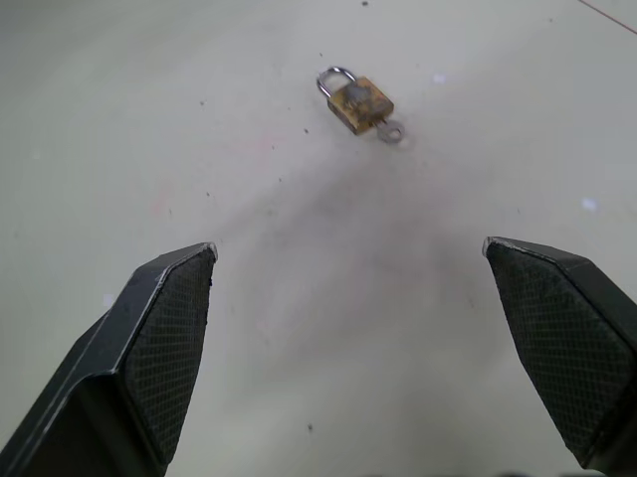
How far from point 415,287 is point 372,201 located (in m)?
0.043

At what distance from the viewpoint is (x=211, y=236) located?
0.549ft

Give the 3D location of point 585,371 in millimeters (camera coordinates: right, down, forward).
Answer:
(46, 23, 66)

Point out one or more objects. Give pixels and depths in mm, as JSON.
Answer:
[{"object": "key", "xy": [390, 130], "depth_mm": 180}]

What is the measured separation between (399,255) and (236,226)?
69 mm

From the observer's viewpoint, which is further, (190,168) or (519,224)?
(190,168)

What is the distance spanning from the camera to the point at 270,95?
0.657 feet

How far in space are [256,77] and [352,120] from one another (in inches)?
2.52

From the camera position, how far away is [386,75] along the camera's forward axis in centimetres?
19.5

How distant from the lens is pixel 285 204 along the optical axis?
0.561 ft

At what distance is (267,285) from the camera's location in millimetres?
152

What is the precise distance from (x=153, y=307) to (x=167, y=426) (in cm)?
2.1

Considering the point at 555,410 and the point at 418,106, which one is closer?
the point at 555,410

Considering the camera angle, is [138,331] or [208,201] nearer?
[138,331]

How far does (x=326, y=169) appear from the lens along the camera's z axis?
0.177 meters

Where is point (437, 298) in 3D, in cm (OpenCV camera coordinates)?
(4.3, 2.1, 13.6)

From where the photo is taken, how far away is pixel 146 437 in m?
0.063

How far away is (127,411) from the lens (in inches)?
2.33
